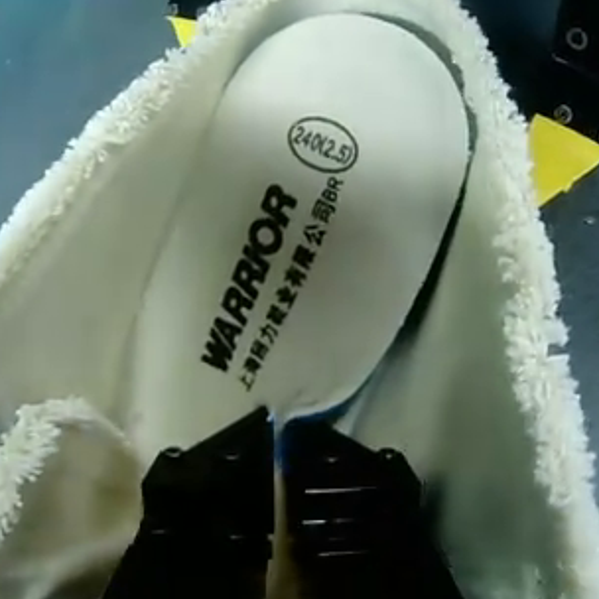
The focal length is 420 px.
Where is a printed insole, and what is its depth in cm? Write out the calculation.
Pixel: (320, 194)
Edges: (180, 204), (414, 297)
Apparent size = sqrt((414 - 180)^2 + (297 - 204)^2) = 252 px
Actual size: about 6.2 cm
Depth = focal length * actual size / apparent size = 420 * 6.2 / 252 = 10.3 cm
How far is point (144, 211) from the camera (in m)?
0.099
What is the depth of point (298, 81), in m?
0.095
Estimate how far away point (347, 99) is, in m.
0.093
